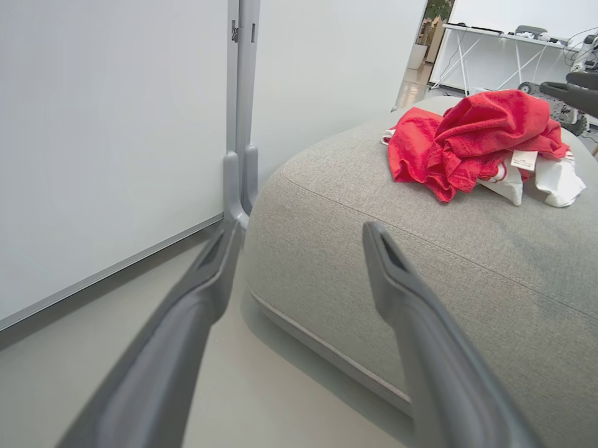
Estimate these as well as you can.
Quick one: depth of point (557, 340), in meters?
0.292 meters.

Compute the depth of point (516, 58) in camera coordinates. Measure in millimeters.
3076 millimeters.

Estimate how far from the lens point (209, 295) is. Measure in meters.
0.079 meters.

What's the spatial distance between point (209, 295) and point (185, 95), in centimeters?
54.4 centimeters.

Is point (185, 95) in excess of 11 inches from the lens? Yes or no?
Yes.

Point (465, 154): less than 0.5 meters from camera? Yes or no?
Yes.

